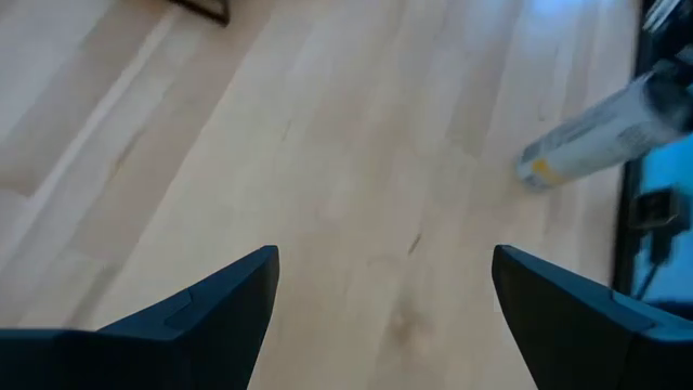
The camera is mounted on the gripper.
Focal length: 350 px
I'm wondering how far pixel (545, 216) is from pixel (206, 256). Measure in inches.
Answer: 14.2 inches.
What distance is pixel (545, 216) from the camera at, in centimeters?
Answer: 39.6 centimeters.
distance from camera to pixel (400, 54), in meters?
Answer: 0.413 meters.
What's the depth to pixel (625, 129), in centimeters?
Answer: 27.3 centimeters.
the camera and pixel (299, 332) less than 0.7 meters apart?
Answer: Yes.
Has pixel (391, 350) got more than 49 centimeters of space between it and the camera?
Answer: No.
